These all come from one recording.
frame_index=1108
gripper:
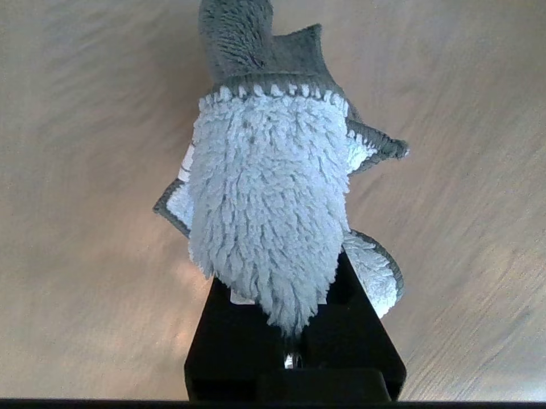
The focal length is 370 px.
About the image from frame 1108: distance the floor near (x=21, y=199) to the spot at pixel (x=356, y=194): 25 cm
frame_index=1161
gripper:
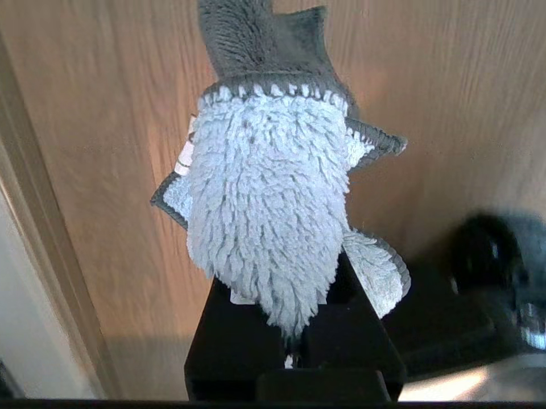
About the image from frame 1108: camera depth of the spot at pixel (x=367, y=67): 28 cm
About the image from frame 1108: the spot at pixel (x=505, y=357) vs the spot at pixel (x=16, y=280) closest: the spot at pixel (x=16, y=280)
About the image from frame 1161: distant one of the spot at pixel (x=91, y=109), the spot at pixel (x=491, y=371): the spot at pixel (x=91, y=109)
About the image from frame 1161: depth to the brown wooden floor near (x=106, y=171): 45 cm
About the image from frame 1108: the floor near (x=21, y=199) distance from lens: 23 cm
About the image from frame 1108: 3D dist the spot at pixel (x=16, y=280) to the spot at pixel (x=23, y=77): 15 cm
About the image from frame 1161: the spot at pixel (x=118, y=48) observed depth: 37 cm
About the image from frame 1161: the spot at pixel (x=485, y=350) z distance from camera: 33 cm
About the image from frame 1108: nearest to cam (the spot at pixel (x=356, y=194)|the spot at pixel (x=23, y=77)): the spot at pixel (x=23, y=77)
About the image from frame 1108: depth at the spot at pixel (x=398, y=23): 28 cm
